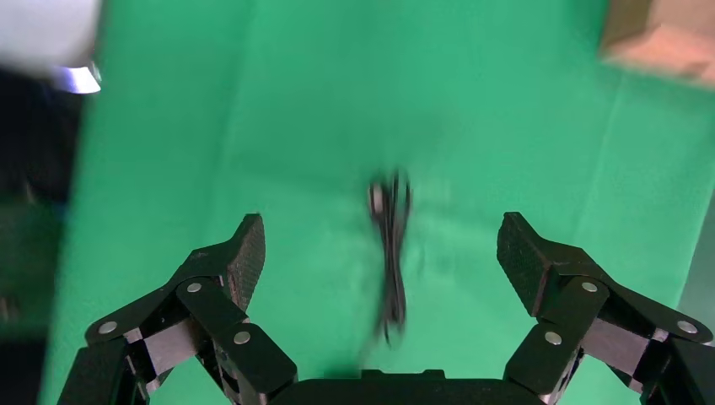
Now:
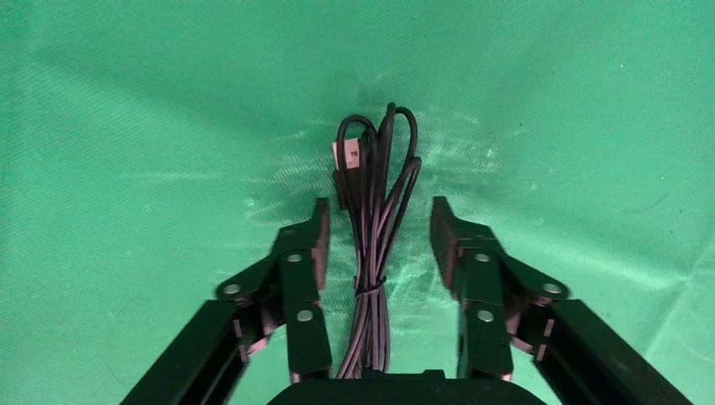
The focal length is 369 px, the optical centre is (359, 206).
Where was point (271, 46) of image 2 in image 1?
[331, 142]
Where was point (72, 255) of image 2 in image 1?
hidden
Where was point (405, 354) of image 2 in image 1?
[412, 302]
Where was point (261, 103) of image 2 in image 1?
[327, 169]
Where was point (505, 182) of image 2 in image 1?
[454, 197]
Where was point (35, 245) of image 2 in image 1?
hidden
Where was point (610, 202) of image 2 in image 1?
[512, 203]
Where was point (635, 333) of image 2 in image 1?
hidden
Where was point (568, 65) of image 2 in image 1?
[477, 135]
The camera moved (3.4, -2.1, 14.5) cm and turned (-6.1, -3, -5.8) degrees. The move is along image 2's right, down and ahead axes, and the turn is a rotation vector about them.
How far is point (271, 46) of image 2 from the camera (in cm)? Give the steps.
In image 1: (331, 142)
Lens distortion: small
Corrected for the turn = (331, 142) rotated by (6.1, 3, 5.8) degrees = (359, 99)
Disparity in x = 359 - 271 = 88 px
Pixels from centre = 359 - 359 = 0 px
Depth = (focal length · move right - pixels from centre · move ahead) / disparity = (369 · 3.4 - 0 · 14.5) / 88 = (1254.6 - 0) / 88 = 1254.6 / 88 = 14.3 cm
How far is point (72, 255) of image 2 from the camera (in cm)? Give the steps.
In image 1: hidden, so can't triangulate
Depth by eye ≈ 15.5 cm
